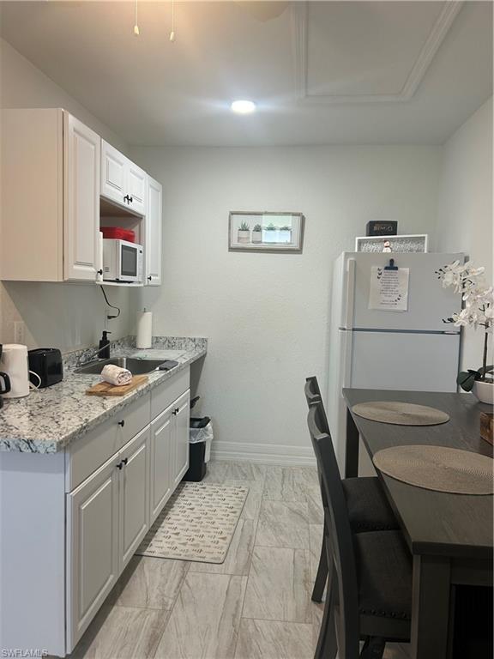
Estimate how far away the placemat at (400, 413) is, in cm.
203.6
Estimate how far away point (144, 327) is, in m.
3.889
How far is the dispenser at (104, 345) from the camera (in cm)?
342.0
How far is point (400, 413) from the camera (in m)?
2.033
